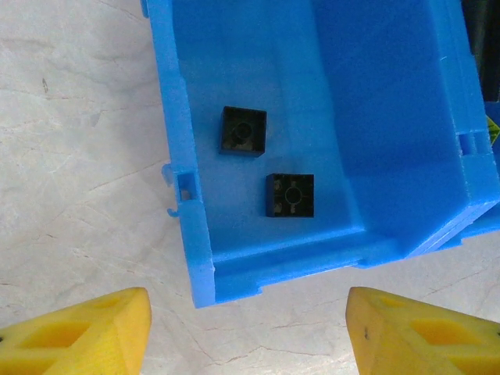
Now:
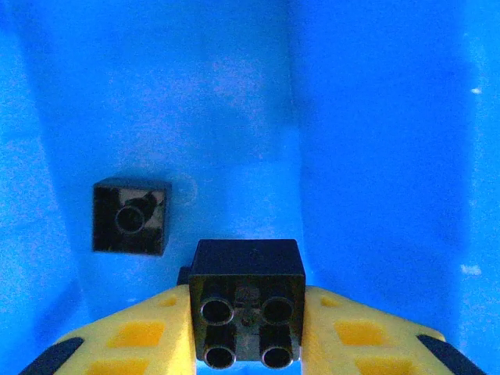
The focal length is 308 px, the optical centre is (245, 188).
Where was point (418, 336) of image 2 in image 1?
on the gripper
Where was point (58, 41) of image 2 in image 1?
[190, 39]
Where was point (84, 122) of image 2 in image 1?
[203, 83]
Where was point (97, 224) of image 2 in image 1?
[222, 131]
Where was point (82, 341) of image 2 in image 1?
on the gripper
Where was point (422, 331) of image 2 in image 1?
on the gripper
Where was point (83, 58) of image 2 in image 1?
[204, 48]
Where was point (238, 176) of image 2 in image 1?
[294, 119]
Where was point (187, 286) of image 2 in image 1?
on the gripper
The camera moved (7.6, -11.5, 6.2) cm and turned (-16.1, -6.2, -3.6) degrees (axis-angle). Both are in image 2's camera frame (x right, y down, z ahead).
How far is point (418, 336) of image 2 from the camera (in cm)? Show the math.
Same point in image 1: it moves with the camera, so can't triangulate
Depth by eye ≈ 6.2 cm
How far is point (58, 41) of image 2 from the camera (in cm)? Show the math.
Same point in image 1: (190, 39)
Lens distortion: small
Corrected for the turn = (190, 39) rotated by (16.1, 6.2, 3.6) degrees = (231, -88)
Shift in x = 231 − 58 = 173 px
Pixels from centre = 231 − 245 = -14 px
Depth = (focal length × move right − pixels from centre × move ahead) / shift = (308 × 7.6 − (-14) × 6.2) / 173 = (2340.8 − (-86.8)) / 173 = 2427.6 / 173 = 14.0 cm
